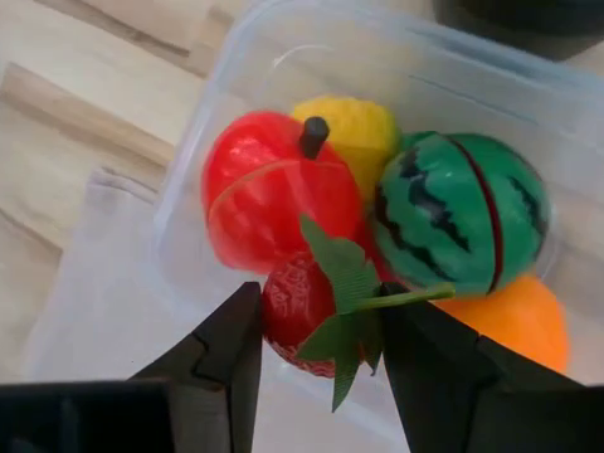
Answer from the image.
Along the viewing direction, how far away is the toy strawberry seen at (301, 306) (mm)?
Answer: 95 millimetres from the camera.
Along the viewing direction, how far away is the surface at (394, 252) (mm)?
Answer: 144 millimetres from the camera.
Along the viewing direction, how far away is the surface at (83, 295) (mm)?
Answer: 256 millimetres from the camera.
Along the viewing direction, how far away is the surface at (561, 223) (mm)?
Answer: 196 millimetres from the camera.
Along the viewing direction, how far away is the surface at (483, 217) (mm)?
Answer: 129 millimetres from the camera.
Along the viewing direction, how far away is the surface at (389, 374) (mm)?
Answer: 99 millimetres from the camera.
